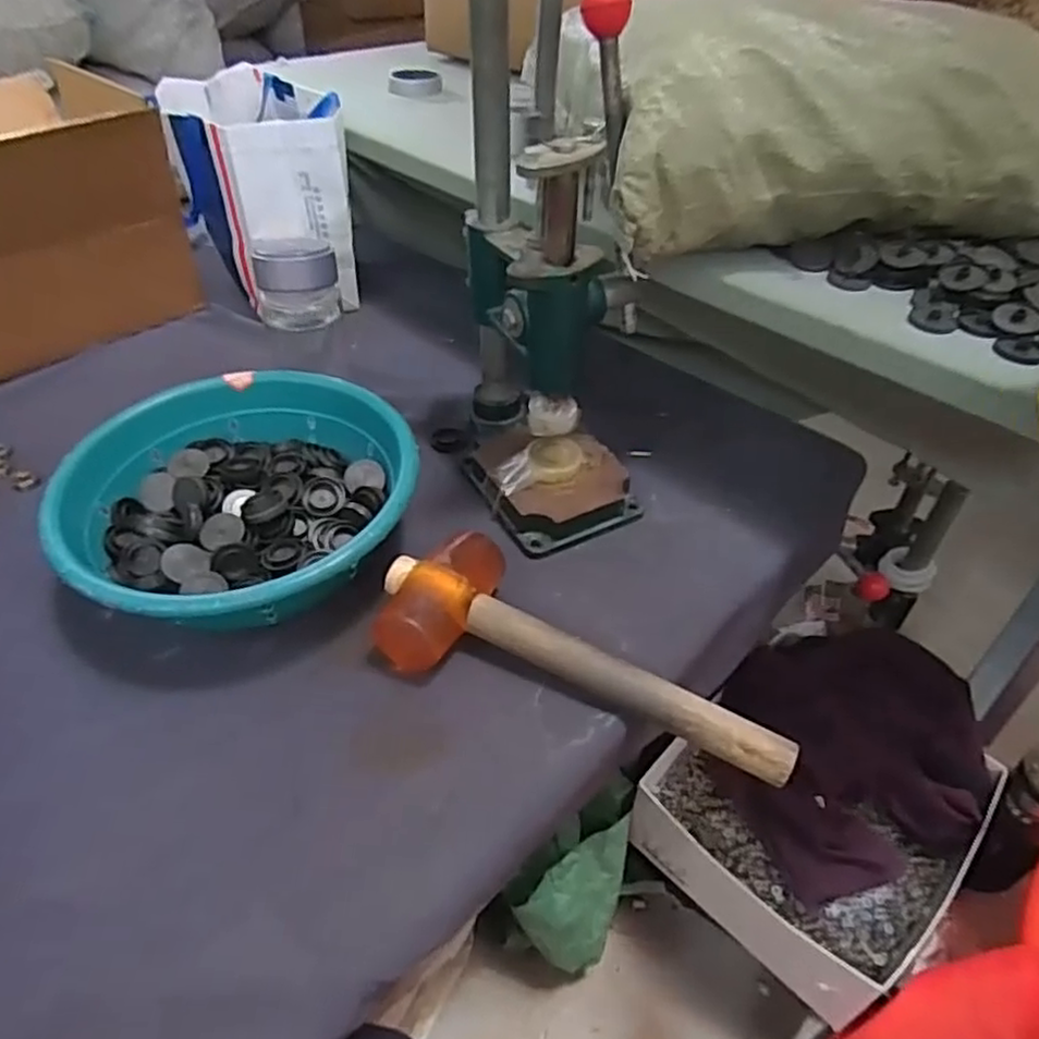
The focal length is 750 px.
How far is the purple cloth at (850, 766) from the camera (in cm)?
76.8
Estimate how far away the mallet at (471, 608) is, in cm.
51.5
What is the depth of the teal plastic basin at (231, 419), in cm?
58.6
